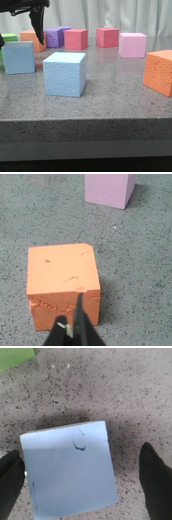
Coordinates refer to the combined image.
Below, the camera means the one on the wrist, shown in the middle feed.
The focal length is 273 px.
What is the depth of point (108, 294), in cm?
30.0
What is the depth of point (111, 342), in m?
0.26
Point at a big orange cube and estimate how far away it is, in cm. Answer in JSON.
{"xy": [63, 284], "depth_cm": 23.5}
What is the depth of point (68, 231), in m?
0.38
